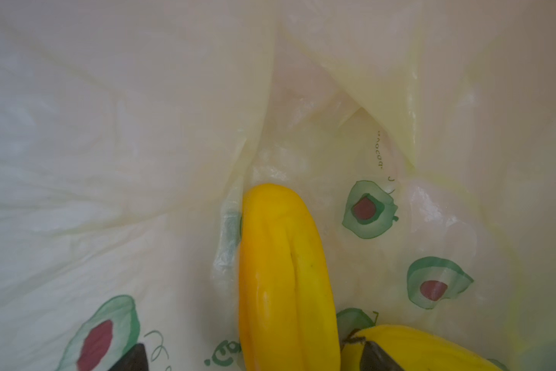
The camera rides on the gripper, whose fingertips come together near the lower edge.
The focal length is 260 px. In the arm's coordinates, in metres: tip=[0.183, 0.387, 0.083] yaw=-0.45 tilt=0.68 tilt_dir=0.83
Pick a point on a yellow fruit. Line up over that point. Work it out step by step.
Yellow fruit: at (283, 309)
Where the gripper would land: (225, 316)
Error right in the picture ≈ 0.023 m
Error up in the picture ≈ 0.011 m
Picture right, in the arm's axes = (cos(yaw), sin(yaw)) = (cos(-0.45), sin(-0.45)) = (0.900, -0.435)
Picture up, in the arm's axes = (-sin(yaw), cos(yaw)) = (0.435, 0.900)
Move = error right · picture right + error up · picture up = 0.023 · (0.900, -0.435) + 0.011 · (0.435, 0.900) = (0.025, 0.000) m
New position = tip + move = (0.183, 0.387) + (0.025, 0.000) = (0.208, 0.387) m
Distance to move = √(0.025² + 0.000²) = 0.025 m
Lined up to begin with (within 0.02 m)? 0.025 ≥ 0.02, so no
